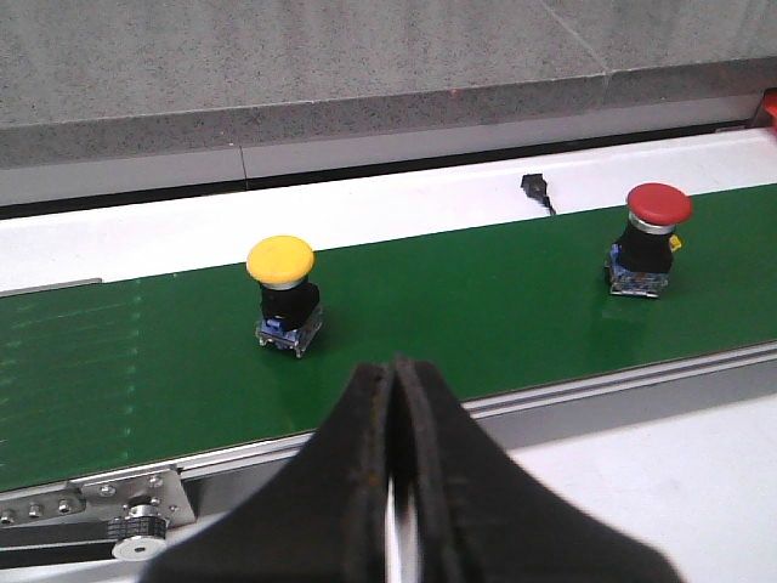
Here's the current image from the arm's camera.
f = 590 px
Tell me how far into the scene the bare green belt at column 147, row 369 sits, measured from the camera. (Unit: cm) 37.1 cm
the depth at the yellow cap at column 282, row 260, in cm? 33.6 cm
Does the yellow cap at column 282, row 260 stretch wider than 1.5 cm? Yes
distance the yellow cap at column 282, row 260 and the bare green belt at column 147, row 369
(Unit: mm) 117 mm
